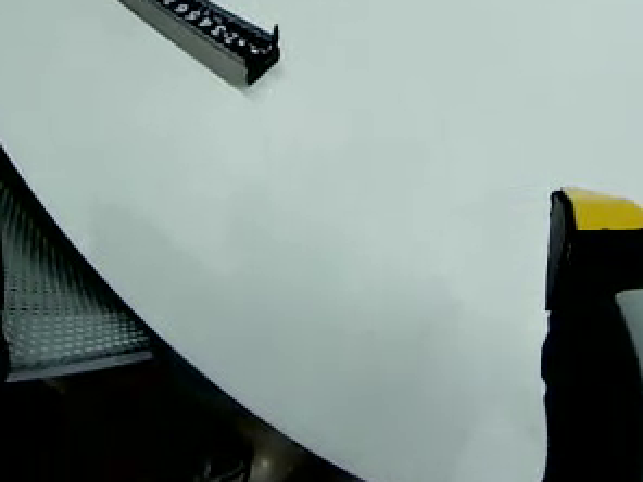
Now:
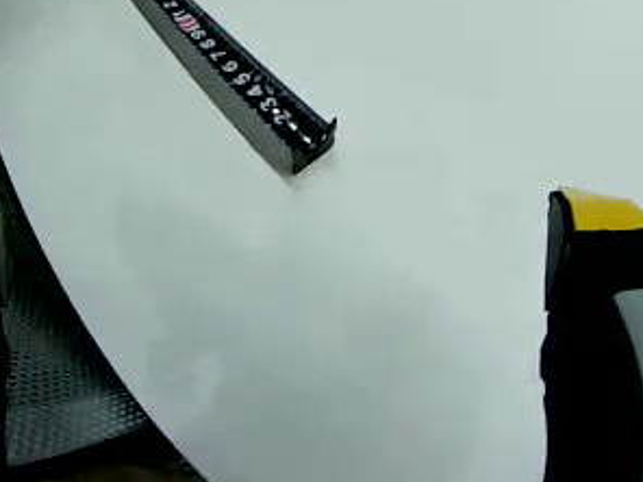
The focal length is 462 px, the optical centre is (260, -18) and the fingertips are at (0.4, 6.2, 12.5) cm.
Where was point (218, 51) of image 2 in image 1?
out of view
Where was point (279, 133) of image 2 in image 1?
[230, 50]
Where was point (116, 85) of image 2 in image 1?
[83, 43]
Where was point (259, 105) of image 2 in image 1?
[210, 32]
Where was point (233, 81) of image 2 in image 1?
[186, 18]
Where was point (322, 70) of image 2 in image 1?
[261, 4]
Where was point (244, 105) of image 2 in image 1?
[197, 34]
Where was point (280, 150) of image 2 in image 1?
[233, 64]
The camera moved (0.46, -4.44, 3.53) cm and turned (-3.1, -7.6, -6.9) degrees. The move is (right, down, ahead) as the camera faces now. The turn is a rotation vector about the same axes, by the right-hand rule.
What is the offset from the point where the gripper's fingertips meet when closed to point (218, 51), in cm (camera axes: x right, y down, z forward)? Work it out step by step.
Same point in image 1: out of view, so can't triangulate
Depth ≈ 23.5 cm
Right of the camera = (x - centre x) * depth / focal length = (218 - 260) * 23.5 / 462 = -2.1 cm
Down from the camera = (y - centre y) * depth / focal length = (51 - (-18)) * 23.5 / 462 = 3.5 cm
Offset = (right, down, depth) - fingertips = (-2.1, 3.5, 23.5) - (0.4, 6.2, 12.5) = (-2.5, -2.7, 11.0) cm
Between the fingers? no
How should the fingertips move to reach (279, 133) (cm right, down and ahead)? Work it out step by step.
Same point in image 1: (230, 50)
Lens distortion: small
With the camera's turn undone = (230, 50) rotated by (3.1, 7.6, 6.9) degrees = (285, 24)
Disparity in y = 24 - 133 = -109 px
Pixels from centre = 24 - (-18) = 42 px
Depth = (focal length * move down - pixels from centre * move ahead) / disparity = (462 * (-4.44) - 42 * 3.53) / (-109) = (-2051.28 - 148.26) / (-109) = -2199.54 / (-109) = 20.2 cm
Right of the camera ≈ 0.8 cm
Down from the camera ≈ 6.9 cm
Offset = (right, down, depth) - fingertips = (0.8, 6.9, 20.2) - (0.4, 6.2, 12.5) = (0.4, 0.7, 7.7) cm
Between the fingers? no
